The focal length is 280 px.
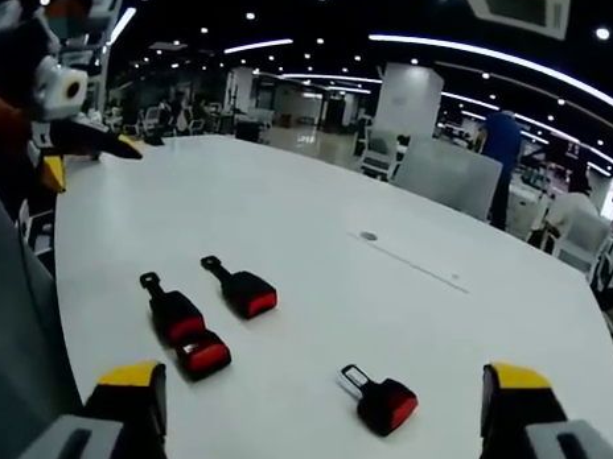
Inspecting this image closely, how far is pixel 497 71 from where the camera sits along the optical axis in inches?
139.58

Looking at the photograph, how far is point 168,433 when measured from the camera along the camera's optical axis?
175 mm

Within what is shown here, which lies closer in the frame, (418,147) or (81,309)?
(81,309)

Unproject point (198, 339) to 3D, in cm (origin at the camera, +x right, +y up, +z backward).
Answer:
(-11.1, -11.2, -25.5)

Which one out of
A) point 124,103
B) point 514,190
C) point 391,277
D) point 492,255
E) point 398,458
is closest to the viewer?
point 398,458

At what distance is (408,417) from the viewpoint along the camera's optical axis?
22.5cm

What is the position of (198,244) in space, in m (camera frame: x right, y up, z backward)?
(-0.195, -0.026, -0.478)

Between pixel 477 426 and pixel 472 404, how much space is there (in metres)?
0.033

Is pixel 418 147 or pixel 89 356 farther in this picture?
pixel 418 147

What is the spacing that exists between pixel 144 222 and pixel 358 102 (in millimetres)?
6191

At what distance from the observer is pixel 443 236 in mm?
709

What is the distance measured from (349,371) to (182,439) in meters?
0.188

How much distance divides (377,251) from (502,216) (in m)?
2.391

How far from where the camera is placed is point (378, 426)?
7.93 inches

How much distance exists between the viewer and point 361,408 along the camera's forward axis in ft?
0.721

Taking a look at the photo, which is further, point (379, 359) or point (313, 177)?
point (313, 177)

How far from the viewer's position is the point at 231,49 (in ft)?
17.955

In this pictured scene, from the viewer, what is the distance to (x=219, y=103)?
18.829 ft

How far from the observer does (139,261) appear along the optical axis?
0.399m

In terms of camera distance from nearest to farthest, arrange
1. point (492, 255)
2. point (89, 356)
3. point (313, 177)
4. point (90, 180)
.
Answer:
point (89, 356) → point (492, 255) → point (90, 180) → point (313, 177)

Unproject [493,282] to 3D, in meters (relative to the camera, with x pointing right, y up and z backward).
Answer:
(0.413, -0.113, -0.509)

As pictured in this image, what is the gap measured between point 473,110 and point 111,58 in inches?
316.33

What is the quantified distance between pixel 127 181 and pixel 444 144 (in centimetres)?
127.4
